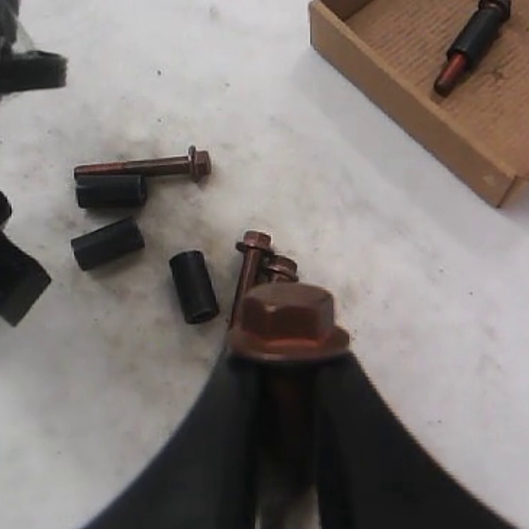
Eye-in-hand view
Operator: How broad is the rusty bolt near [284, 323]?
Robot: around 1.6 centimetres
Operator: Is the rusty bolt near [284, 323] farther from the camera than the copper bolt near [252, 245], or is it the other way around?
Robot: the copper bolt
